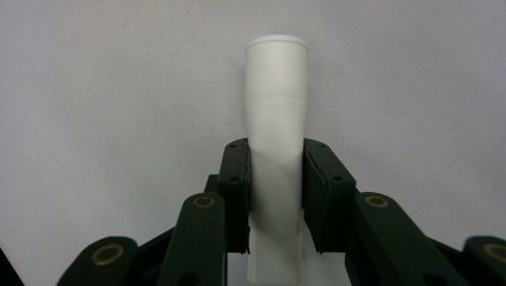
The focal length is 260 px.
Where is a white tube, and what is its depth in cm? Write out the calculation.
Pixel: (276, 53)
Edge pixels: (252, 160), (301, 160)
Span in pixels = 301 - 252 = 49 px
Physical span: about 1.7 cm
Distance from the camera = focal length * physical span / span in pixels = 260 * 1.7 / 49 = 9.0 cm
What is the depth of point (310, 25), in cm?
12.0
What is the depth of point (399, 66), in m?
0.12
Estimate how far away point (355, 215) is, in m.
0.07
